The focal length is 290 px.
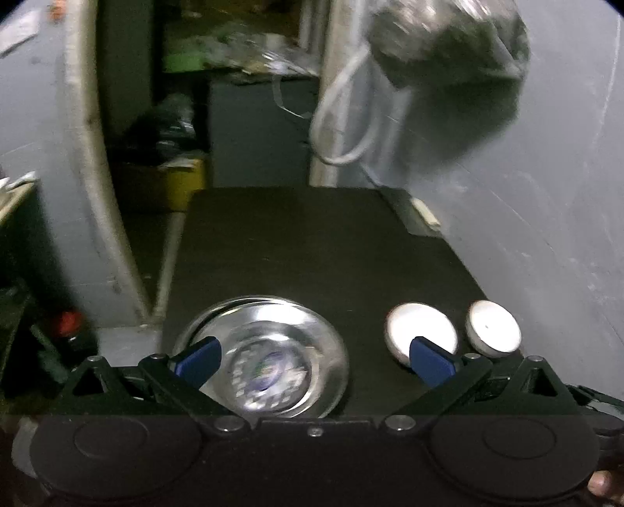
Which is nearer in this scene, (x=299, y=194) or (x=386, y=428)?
(x=386, y=428)

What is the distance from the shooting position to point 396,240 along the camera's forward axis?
19.85 inches

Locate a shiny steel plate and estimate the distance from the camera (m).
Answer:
(269, 351), 0.301 m

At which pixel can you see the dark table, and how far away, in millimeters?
[312,249], 457 millimeters

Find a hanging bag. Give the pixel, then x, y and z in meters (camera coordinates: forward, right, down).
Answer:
[448, 39], at (0.265, 0.174, -0.301)

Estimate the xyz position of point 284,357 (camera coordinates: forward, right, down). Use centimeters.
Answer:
(29.8, -3.4, 9.6)

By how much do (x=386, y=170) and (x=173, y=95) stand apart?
1.527 metres

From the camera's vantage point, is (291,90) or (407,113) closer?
(407,113)

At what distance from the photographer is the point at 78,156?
1.941ft

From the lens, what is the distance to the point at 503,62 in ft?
0.822

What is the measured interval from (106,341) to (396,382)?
127.8 centimetres

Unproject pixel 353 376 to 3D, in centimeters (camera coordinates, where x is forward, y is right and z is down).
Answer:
(30.5, 4.2, 12.2)

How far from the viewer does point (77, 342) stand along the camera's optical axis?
846 mm

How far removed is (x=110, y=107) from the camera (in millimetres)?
1170

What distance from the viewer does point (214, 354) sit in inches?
5.03

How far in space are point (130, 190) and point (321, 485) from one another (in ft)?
6.370

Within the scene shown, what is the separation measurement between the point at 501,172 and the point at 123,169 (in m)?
1.832

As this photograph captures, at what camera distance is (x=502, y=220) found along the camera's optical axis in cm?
37.9

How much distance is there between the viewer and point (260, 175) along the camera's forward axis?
1208mm
